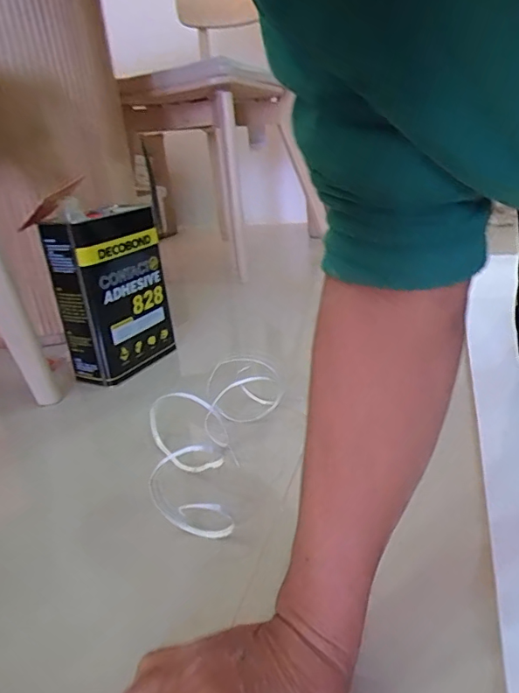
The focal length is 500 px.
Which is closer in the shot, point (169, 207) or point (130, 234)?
point (130, 234)

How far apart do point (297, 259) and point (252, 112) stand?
694mm

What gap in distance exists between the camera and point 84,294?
2.173ft

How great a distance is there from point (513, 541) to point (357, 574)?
16.6 centimetres

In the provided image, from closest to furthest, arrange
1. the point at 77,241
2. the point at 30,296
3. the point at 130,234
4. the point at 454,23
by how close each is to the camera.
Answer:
the point at 454,23 → the point at 77,241 → the point at 130,234 → the point at 30,296

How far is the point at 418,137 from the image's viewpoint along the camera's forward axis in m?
0.193

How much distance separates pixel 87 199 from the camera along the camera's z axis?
0.887m

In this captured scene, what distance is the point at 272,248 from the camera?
1.834 meters

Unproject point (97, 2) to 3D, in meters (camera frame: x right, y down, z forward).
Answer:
(-0.288, -0.611, 0.894)

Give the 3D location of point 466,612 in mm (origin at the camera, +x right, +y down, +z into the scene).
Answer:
(148, 190, 360)

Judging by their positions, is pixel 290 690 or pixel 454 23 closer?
pixel 454 23

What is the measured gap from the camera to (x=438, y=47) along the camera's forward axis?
17.4 cm

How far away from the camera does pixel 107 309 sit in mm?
702

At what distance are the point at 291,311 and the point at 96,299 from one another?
4.319ft

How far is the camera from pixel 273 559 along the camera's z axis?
0.419 metres

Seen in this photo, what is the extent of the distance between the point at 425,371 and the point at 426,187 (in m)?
0.102

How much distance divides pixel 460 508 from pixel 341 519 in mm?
219

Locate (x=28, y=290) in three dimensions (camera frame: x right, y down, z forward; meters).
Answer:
(-0.378, -0.092, 0.822)

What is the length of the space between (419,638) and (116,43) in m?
1.082

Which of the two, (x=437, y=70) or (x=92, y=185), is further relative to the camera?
(x=92, y=185)

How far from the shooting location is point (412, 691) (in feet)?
1.039

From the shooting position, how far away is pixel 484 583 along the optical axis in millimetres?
378

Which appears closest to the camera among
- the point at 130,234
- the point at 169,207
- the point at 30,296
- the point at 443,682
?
the point at 443,682
